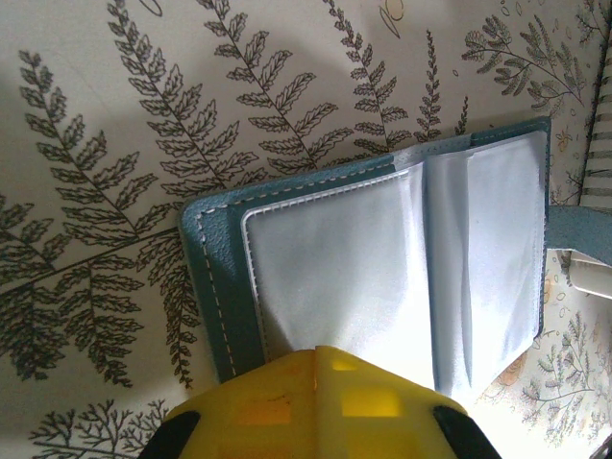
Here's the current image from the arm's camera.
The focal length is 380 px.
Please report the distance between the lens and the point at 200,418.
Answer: 6.2 centimetres
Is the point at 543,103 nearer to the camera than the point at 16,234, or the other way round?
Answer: The point at 16,234
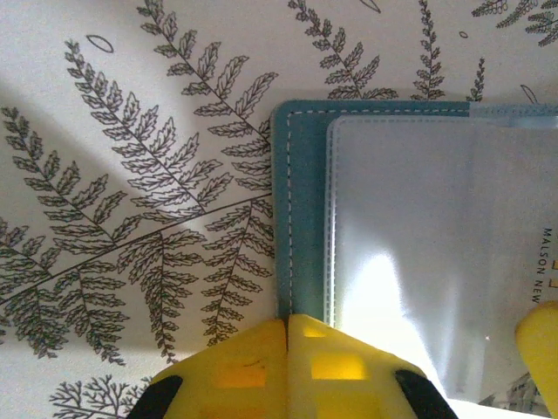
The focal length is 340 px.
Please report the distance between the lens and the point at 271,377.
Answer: 6.3 centimetres
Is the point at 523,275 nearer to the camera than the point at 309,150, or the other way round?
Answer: The point at 309,150
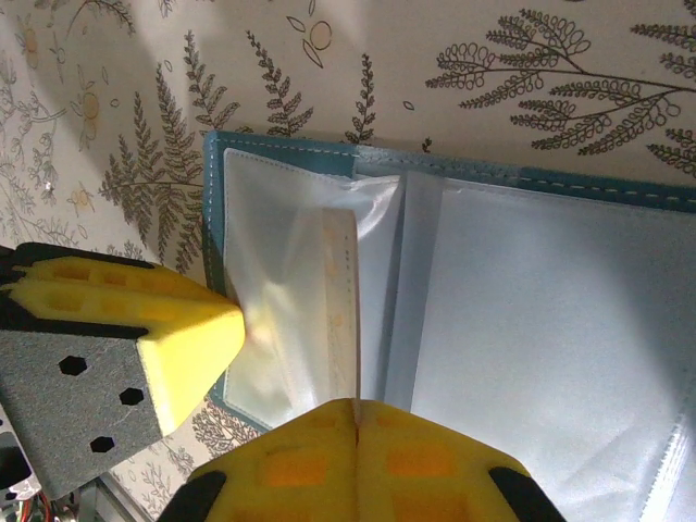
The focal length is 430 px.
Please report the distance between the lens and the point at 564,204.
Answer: 8.7 centimetres
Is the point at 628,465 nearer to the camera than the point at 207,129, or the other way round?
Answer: The point at 628,465
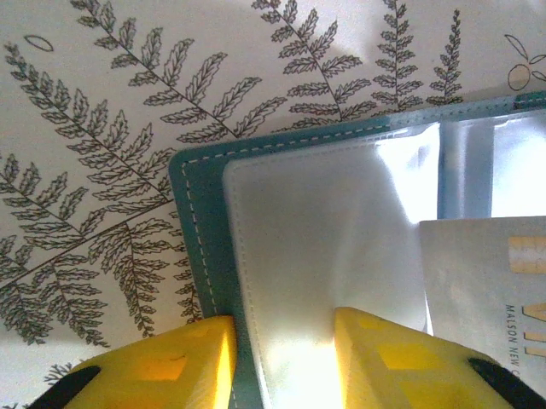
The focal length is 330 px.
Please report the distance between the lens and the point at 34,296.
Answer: 7.9 centimetres
